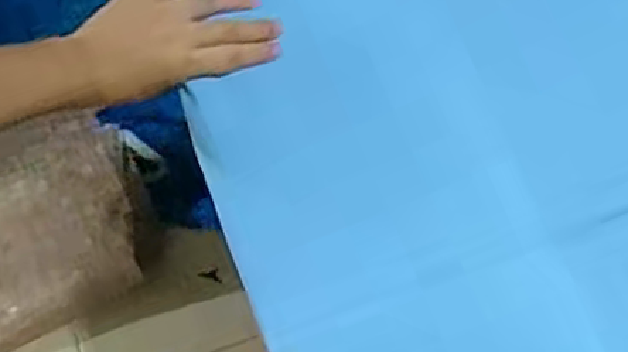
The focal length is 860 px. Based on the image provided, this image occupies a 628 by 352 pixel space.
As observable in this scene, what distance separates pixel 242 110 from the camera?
0.843 m

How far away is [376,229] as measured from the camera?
0.900 m

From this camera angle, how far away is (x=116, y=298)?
125.7cm

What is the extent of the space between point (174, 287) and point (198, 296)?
38 millimetres

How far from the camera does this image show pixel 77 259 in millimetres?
1206

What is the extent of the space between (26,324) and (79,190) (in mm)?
206

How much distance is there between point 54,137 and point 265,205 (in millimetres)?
485

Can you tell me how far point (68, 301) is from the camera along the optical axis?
1.218 meters

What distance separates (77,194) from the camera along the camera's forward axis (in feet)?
4.038

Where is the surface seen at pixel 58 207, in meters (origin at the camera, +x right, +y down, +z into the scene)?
(-0.369, 0.045, 1.232)

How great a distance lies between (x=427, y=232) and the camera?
2.931ft

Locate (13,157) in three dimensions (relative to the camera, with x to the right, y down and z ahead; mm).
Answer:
(-440, -27, 1242)

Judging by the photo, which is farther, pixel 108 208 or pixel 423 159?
pixel 108 208

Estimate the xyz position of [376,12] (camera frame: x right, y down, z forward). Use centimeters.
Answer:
(5.8, -15.3, 80.4)

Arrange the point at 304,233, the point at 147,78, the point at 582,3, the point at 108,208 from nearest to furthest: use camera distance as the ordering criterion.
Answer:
the point at 147,78 → the point at 582,3 → the point at 304,233 → the point at 108,208

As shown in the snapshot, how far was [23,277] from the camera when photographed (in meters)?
1.219

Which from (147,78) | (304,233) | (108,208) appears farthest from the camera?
(108,208)

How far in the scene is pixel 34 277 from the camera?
1215 mm

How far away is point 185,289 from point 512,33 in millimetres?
658

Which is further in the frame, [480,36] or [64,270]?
[64,270]

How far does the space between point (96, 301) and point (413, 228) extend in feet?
1.834

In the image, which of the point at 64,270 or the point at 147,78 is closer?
the point at 147,78

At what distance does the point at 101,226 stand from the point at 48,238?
8.2 cm
